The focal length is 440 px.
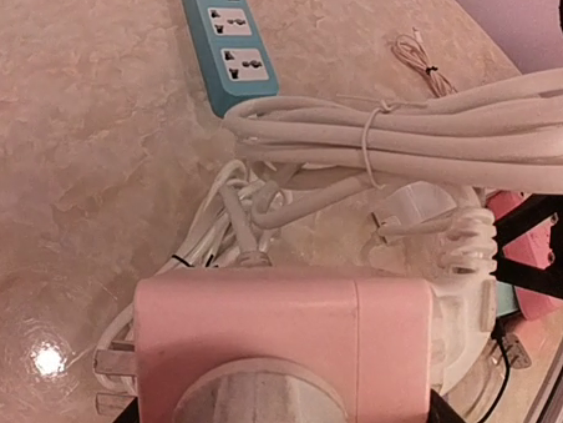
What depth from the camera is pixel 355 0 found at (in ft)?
1.609

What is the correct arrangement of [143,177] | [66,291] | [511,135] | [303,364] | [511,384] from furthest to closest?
[511,384] > [143,177] > [66,291] > [511,135] > [303,364]

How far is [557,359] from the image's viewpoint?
39.0 cm

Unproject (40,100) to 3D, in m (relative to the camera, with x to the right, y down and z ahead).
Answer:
(-0.181, -0.082, 0.290)

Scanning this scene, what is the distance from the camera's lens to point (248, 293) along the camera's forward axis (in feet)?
0.260

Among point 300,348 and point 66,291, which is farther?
point 66,291

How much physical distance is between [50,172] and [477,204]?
0.875 ft

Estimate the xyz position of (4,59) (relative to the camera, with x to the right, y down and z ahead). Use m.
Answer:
(-0.222, -0.120, 0.289)

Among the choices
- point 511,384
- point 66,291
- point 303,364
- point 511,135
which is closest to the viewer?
point 303,364

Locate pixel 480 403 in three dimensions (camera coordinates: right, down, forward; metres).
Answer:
(0.172, 0.167, 0.331)

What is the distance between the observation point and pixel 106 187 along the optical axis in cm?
28.6

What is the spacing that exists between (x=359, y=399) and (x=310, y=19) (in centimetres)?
43.5

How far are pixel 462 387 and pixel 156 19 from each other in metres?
0.419

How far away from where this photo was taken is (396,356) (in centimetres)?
7.9

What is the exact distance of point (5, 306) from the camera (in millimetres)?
230

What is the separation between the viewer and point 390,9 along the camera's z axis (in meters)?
0.514

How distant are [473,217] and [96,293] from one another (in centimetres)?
22.7

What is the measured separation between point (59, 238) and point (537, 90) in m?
0.270

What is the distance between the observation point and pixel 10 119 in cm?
27.5

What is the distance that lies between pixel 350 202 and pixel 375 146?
9.95 inches

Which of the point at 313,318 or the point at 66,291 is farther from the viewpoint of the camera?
the point at 66,291

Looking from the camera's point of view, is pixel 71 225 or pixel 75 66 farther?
pixel 75 66

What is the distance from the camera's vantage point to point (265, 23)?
16.23 inches
